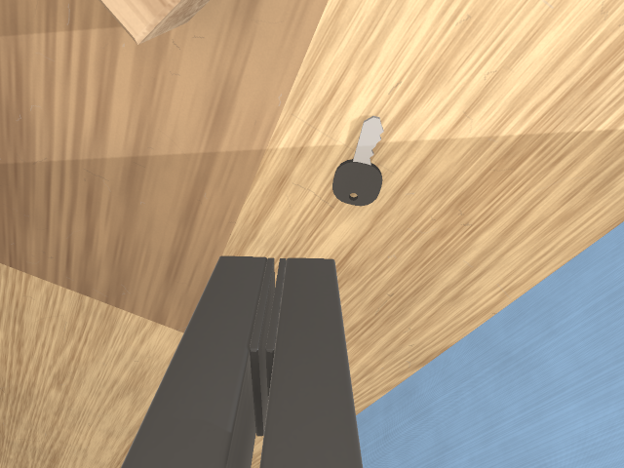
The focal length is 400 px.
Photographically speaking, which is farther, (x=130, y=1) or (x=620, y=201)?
(x=620, y=201)

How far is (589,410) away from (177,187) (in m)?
0.505

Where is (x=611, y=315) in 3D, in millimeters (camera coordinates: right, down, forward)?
(358, 97, 481)

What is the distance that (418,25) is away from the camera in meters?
0.142

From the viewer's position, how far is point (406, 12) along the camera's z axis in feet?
0.460

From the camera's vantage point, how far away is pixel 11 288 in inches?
10.17

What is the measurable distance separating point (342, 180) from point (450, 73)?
6.0cm

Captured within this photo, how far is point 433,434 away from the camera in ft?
2.124

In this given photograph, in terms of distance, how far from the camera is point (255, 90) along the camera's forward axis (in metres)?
0.163

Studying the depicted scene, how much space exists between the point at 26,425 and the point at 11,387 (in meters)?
0.066

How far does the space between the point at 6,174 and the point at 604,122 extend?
27.1cm

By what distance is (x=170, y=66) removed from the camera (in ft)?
0.530

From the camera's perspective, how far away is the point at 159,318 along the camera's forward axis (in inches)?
10.12

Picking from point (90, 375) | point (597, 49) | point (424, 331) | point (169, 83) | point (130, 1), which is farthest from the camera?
point (90, 375)

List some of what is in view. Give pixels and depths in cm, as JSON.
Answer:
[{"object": "key", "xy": [361, 169], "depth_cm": 17.4}]

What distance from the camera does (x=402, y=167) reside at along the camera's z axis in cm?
17.5

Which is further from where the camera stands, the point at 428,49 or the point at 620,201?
the point at 620,201

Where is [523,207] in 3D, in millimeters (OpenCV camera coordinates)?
(94, -12, 179)
